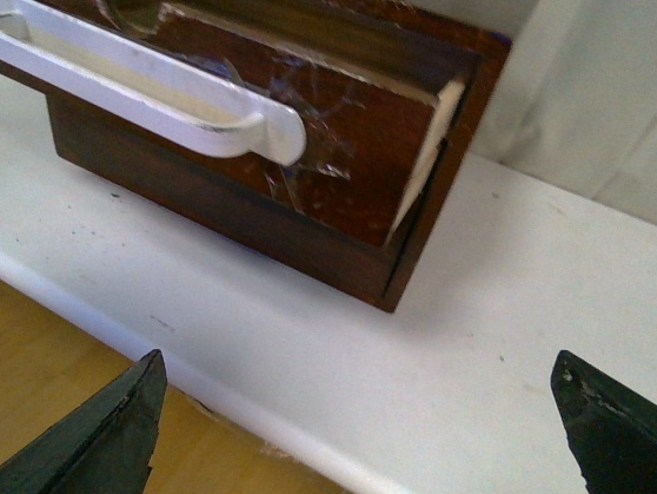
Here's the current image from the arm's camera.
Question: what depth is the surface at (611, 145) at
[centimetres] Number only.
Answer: 56.0

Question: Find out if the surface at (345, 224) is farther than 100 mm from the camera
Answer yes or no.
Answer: yes

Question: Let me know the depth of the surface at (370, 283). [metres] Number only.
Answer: 0.363

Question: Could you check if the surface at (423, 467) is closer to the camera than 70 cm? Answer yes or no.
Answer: yes

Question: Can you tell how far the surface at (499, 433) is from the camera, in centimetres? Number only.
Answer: 31.6

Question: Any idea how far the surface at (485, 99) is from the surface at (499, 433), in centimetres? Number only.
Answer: 21.6

